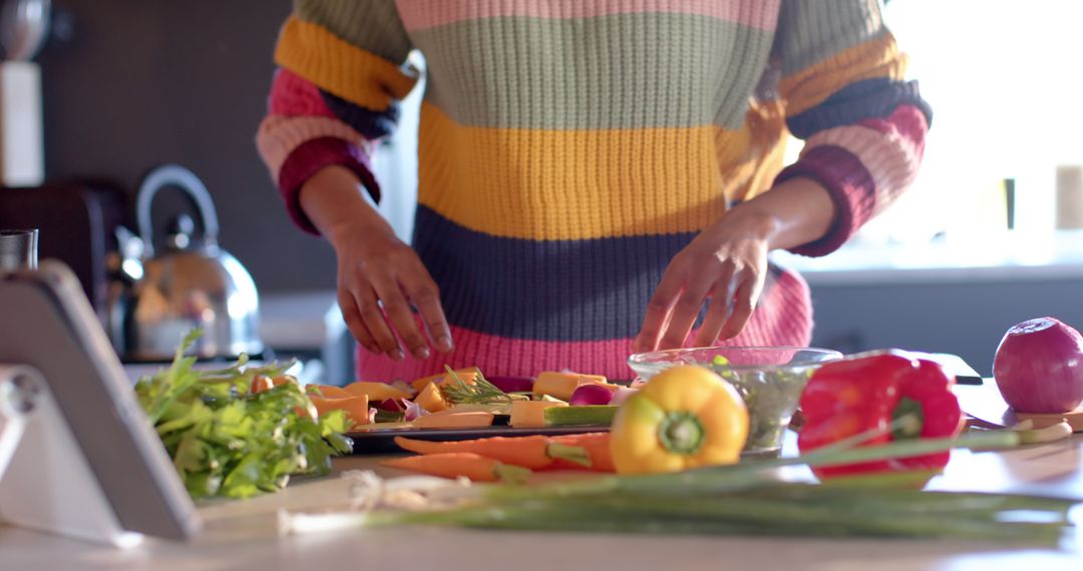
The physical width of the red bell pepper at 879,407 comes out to 9.8 cm.
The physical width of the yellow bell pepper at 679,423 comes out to 8.5 cm.
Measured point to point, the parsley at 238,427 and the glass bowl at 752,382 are 33.9 cm apart.
